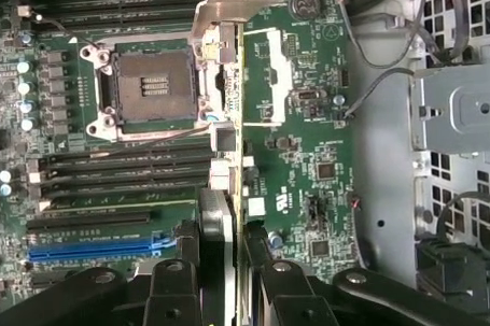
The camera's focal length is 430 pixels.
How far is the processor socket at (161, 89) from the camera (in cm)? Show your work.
Physical size ≈ 7.5 cm
Edge pixels: (96, 94), (200, 87)
Apparent size = √((200 − 96)² + (94 − 87)²) = 104 px
Depth = focal length × physical size / apparent size = 430 × 7.5 / 104 = 31.0 cm
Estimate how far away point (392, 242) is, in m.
0.336
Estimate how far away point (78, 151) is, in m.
0.309
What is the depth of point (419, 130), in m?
0.239
